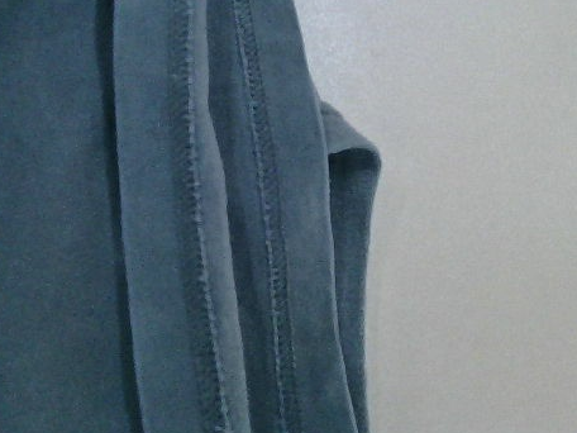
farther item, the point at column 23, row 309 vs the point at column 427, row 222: point at column 427, row 222
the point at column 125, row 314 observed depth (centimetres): 15.9
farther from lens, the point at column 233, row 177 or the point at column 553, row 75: point at column 553, row 75
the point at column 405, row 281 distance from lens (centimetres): 20.1
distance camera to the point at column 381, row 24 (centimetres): 21.4
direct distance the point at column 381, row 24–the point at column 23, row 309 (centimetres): 15.4
